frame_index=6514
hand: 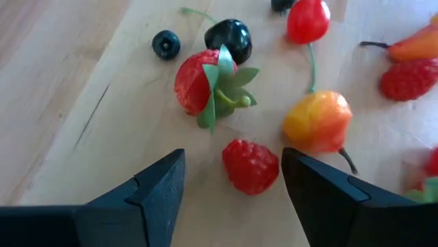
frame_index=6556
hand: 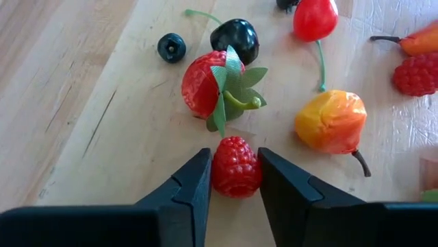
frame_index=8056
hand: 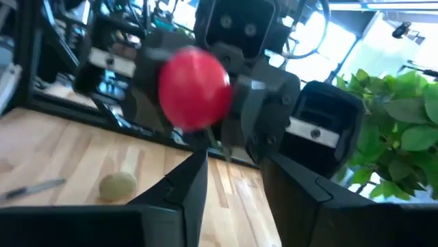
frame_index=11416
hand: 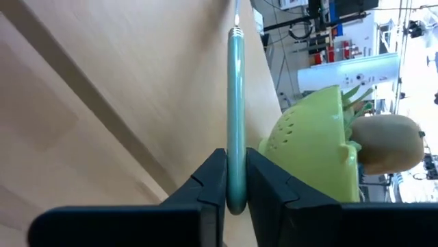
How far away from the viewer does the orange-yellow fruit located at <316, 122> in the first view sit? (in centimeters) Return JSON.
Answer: {"answer_cm": 9.7}
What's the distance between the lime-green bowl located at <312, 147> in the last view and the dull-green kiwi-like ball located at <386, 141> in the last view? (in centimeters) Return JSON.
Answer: {"answer_cm": 8.9}
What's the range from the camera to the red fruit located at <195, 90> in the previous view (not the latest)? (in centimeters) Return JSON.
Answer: {"answer_cm": 7.2}
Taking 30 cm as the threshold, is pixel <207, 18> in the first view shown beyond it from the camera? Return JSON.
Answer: {"answer": false}
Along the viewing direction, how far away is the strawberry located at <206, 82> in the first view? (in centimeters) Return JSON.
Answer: {"answer_cm": 9.5}
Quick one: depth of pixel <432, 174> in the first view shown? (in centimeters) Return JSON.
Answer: {"answer_cm": 11.7}
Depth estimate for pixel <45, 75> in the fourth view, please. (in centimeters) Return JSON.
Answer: {"answer_cm": 18.9}
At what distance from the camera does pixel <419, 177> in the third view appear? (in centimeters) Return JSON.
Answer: {"answer_cm": 25.6}
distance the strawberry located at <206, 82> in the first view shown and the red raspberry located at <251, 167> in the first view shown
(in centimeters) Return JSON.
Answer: {"answer_cm": 4.2}
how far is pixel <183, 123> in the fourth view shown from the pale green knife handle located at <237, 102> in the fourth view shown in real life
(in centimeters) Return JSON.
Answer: {"answer_cm": 3.1}
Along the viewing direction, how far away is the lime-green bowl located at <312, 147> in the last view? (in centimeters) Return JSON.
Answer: {"answer_cm": 12.0}
